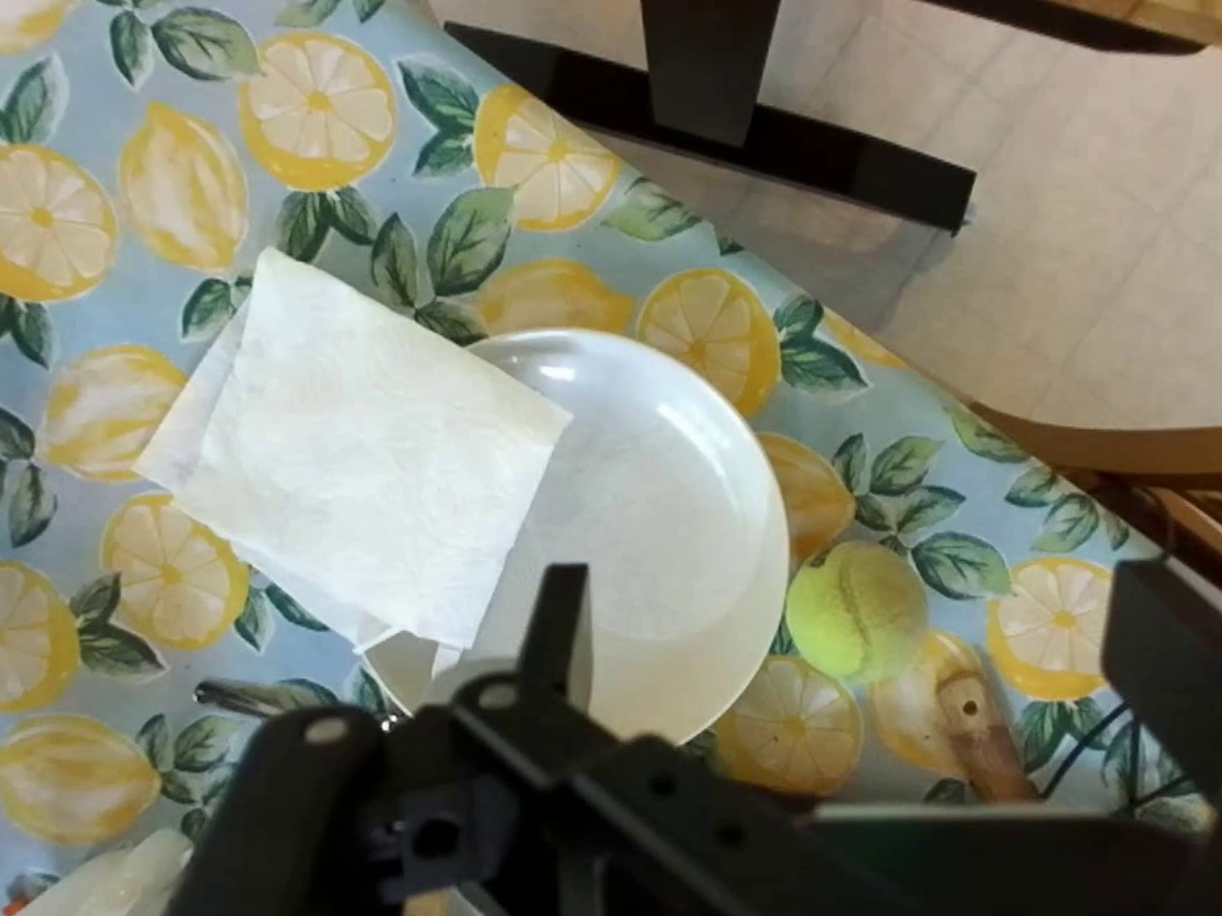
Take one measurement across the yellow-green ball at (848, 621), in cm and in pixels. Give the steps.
Physical size ≈ 7.2 cm
Endpoints: (821, 670), (889, 549)
Size in the image = √((889 − 821)² + (670 − 549)²) = 139 px
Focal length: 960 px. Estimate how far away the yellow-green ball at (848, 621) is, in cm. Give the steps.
Depth = focal length × physical size / size in the image = 960 × 7.2 / 139 = 49.7 cm
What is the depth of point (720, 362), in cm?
49.3
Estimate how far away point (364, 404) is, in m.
0.476
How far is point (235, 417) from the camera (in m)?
0.487
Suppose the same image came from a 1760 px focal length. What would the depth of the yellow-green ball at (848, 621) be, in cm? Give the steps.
Depth = focal length × physical size / size in the image = 1760 × 7.2 / 139 = 91.2 cm
